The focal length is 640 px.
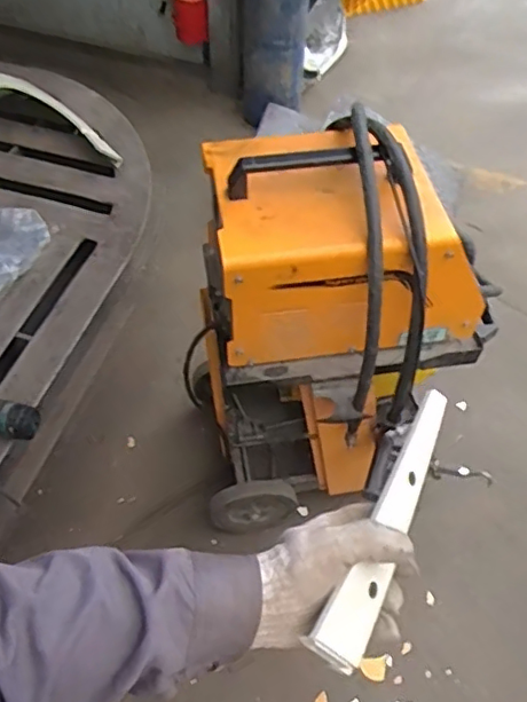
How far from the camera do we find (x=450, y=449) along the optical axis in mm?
1607

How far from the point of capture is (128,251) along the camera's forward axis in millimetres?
1269

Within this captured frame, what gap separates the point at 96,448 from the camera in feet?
5.496

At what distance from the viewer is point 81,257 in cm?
129.6

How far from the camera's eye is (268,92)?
2.290 metres

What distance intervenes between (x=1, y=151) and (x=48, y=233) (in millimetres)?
279

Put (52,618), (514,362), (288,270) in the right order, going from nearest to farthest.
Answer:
(52,618), (288,270), (514,362)

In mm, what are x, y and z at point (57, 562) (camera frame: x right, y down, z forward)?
(-142, 146, 440)

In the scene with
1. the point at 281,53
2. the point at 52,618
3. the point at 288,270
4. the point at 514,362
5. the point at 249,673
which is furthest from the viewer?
the point at 281,53

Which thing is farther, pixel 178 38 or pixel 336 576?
pixel 178 38

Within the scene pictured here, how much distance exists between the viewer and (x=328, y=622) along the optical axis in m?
0.429

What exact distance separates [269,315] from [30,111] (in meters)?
0.907

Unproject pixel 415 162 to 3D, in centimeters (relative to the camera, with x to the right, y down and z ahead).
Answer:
(22.9, -28.6, 97.4)

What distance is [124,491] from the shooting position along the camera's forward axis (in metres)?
1.672

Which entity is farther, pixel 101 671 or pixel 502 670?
pixel 502 670

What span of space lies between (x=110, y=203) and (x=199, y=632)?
1131 millimetres

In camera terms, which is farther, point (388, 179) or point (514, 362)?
point (514, 362)

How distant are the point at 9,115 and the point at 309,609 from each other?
1.427 m

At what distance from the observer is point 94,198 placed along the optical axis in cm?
141.2

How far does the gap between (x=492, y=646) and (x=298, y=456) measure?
22.52 inches

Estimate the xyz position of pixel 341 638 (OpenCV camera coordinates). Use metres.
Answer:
(0.053, 0.193, 0.436)

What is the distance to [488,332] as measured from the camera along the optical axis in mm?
1133

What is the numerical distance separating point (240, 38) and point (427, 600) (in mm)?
1883
